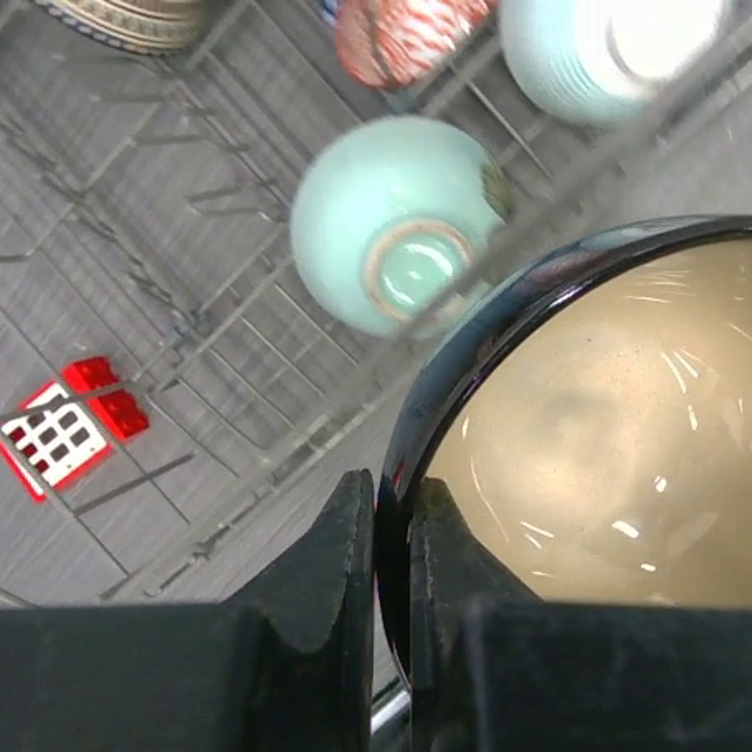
Comparing the pale green bowl at (395, 223) with the dark brown bowl at (693, 480), the object at greater depth is the pale green bowl.
The camera is separated from the red patterned bowl at (404, 33) by 0.372 m.
The real-world width of the pale green bowl at (395, 223) is close to 0.112 m.
Taking depth into account, the dark brown bowl at (693, 480) and the red patterned bowl at (404, 33) are 0.298 m apart.
